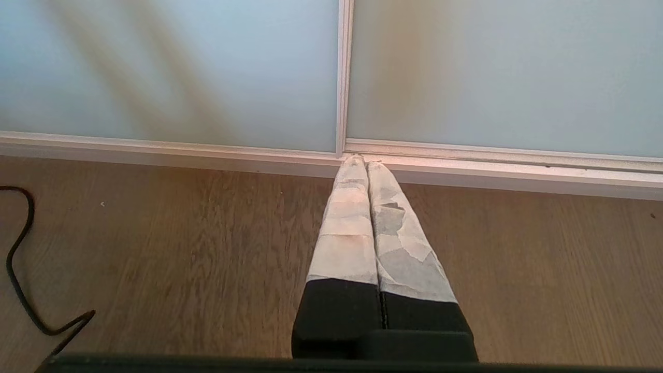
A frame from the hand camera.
- Pixel <472, 106>: less than 200 millimeters from camera?
[1] Yes [2] No
- [2]
- What is the distance between the camera and pixel <186, 92>?
[1] 582 millimeters [2] 1066 millimeters
- [1]
- Which sits further from the lens, pixel <138, 70> or pixel <17, 263>?
[1] pixel <17, 263> [2] pixel <138, 70>
- [1]
- 2000 millimeters — is pixel <58, 154> closer than that to the camera?
[1] No [2] Yes
- [2]
- How far away does pixel <182, 49> sit from the point where this was shot?
[1] 799 millimeters [2] 1294 millimeters [3] 2095 millimeters [4] 493 millimeters
- [4]
